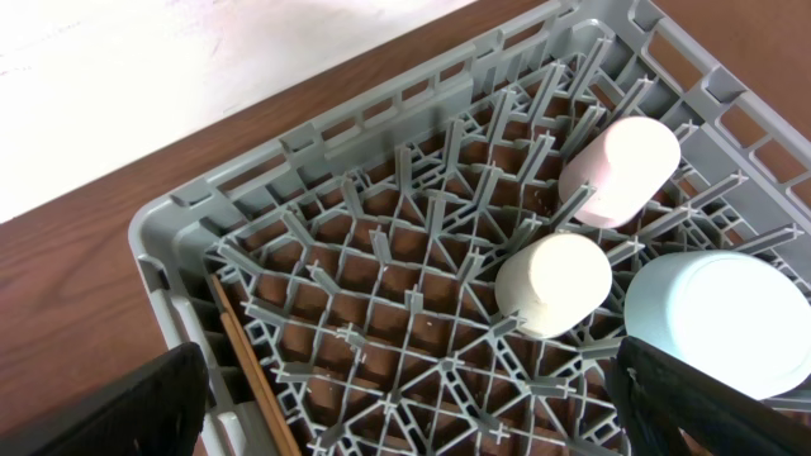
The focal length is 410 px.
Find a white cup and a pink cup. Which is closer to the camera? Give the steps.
White cup: pixel (553, 279), depth ≈ 27.9 cm
Pink cup: pixel (626, 164), depth ≈ 31.0 cm
Depths: 27.9 < 31.0
Answer: white cup
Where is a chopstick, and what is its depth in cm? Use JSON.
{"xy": [257, 380], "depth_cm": 33.9}
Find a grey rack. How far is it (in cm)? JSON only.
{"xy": [352, 227], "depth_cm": 39.6}
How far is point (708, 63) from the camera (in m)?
0.35
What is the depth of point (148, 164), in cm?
44.7
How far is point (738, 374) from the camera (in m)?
0.27
